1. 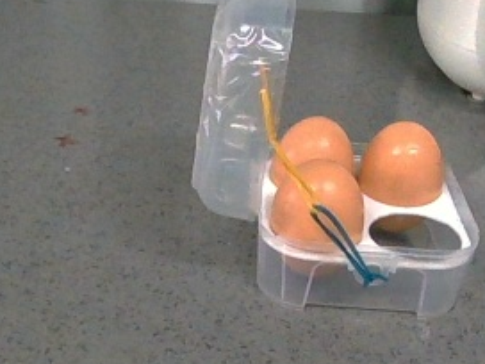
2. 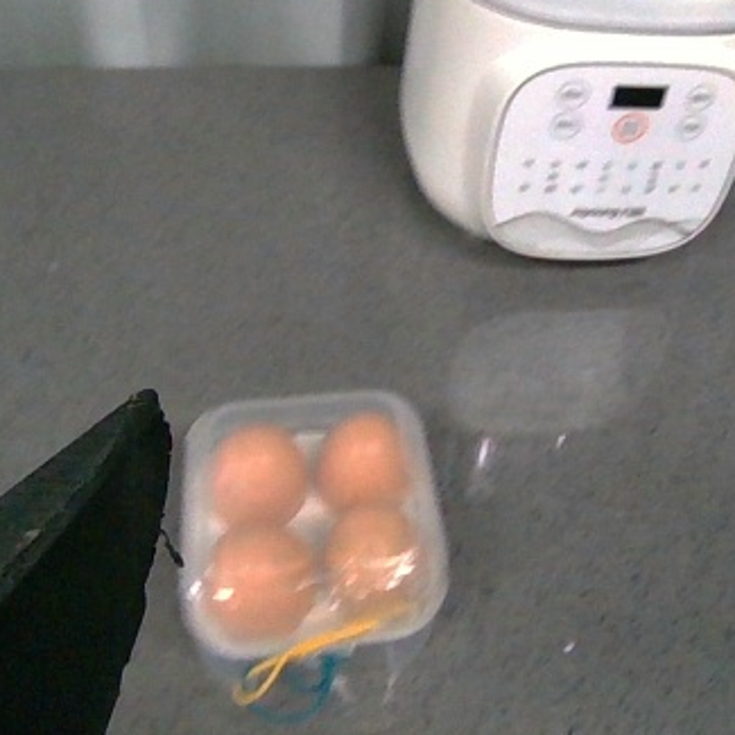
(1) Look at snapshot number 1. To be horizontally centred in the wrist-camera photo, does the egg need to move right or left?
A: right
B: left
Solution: B: left
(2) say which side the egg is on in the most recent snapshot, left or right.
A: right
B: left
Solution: B: left
